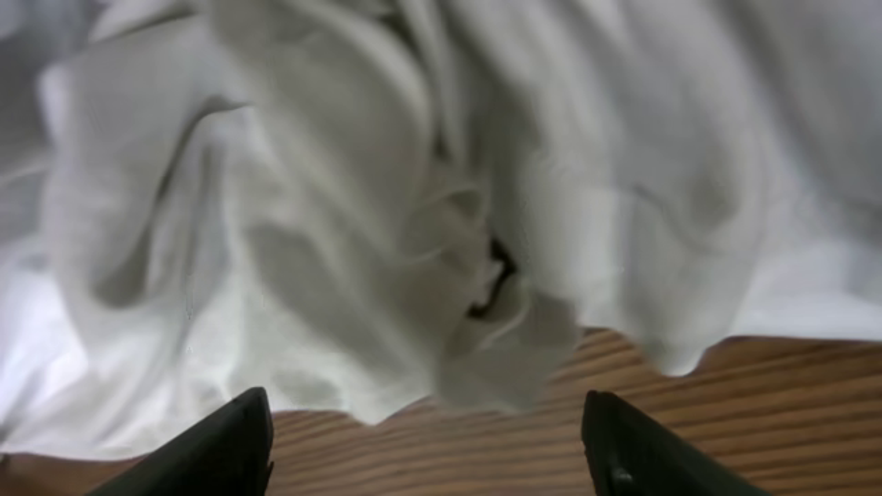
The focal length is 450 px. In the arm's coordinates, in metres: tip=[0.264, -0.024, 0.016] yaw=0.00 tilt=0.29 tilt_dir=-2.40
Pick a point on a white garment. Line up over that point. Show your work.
White garment: pixel (671, 166)
Where the gripper would land: (458, 325)
Gap right in the image: about 0.037 m
Gap up in the image: about 0.049 m
Image right, in the arm's axes = (cos(yaw), sin(yaw)) = (cos(0.00), sin(0.00)) = (1.000, 0.000)
Image up, in the arm's axes = (-sin(yaw), cos(yaw)) = (0.000, 1.000)
Move = gap right * image right + gap up * image up = 0.037 * (1.000, 0.000) + 0.049 * (0.000, 1.000) = (0.037, 0.049) m
New position = tip + move = (0.264, -0.024) + (0.037, 0.049) = (0.301, 0.025) m
Length of the move = sqrt(0.037^2 + 0.049^2) = 0.061 m
Lined up already (within 0.02 m)? 0.061 >= 0.02, so no
